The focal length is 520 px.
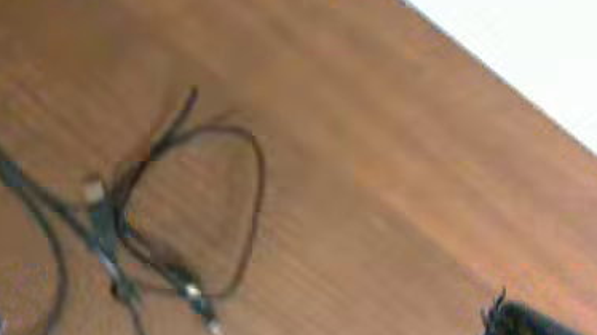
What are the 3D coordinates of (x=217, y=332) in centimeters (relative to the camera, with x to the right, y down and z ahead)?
(-5.3, 10.8, 34.1)

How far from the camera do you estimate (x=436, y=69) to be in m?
0.420

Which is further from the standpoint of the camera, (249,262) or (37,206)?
(249,262)

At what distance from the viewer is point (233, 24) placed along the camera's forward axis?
377 mm

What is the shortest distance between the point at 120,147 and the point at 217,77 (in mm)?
85

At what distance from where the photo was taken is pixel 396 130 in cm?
40.2

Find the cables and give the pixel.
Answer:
(160,214)

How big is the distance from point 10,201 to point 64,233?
0.040 m

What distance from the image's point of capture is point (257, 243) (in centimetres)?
35.8

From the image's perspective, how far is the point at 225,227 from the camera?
1.158 feet

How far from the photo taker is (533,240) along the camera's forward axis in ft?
1.382

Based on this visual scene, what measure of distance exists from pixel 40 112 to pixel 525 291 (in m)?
0.375

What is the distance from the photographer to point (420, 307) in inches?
15.15

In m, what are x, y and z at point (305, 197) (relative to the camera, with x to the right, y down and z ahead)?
(0.004, 0.021, 0.373)

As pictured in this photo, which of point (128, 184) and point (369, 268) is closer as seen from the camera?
point (128, 184)

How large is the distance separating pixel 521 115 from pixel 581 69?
0.063 m

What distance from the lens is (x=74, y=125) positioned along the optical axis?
333mm
